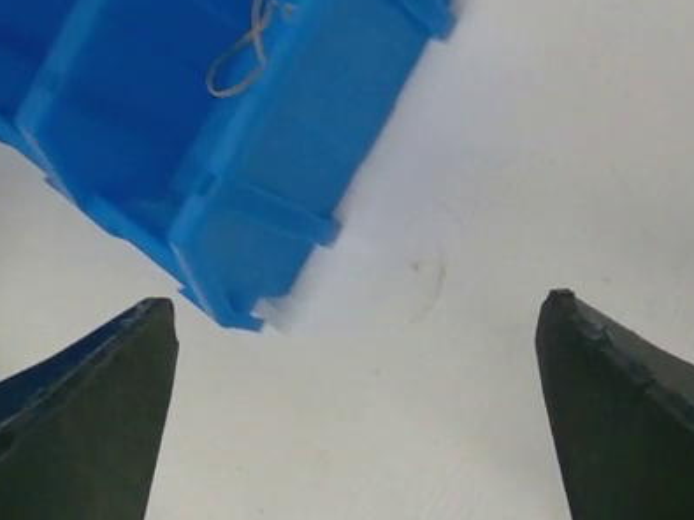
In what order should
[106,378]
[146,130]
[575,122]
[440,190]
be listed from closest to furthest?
[106,378]
[575,122]
[440,190]
[146,130]

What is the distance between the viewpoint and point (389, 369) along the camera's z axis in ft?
1.343

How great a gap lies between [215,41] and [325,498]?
0.286m

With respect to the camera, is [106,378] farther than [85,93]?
No

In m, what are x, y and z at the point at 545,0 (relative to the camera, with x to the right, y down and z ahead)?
(0.107, -0.140, 0.400)

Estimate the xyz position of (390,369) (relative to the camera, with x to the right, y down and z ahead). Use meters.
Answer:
(0.024, 0.058, 0.408)

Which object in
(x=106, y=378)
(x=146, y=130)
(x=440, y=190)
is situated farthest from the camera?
(x=146, y=130)

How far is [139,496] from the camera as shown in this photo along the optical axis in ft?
0.415

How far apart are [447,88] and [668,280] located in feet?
0.523

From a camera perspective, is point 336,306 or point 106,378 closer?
point 106,378

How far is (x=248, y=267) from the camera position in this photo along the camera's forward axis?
0.404 m

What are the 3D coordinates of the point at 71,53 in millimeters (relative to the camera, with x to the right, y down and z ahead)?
(-154, -116, 420)

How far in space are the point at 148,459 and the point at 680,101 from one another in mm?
316

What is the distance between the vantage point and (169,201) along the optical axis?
51.1 centimetres

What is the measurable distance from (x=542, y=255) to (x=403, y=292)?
0.258 ft

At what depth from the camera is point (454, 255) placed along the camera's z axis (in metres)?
0.402

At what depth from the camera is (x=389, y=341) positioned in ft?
1.352

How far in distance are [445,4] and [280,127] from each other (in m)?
0.132

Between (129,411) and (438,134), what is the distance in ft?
1.070

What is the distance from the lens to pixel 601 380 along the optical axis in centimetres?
10.9

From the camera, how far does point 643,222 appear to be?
355mm

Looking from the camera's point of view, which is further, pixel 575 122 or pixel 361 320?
pixel 361 320

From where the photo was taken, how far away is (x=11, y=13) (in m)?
0.532
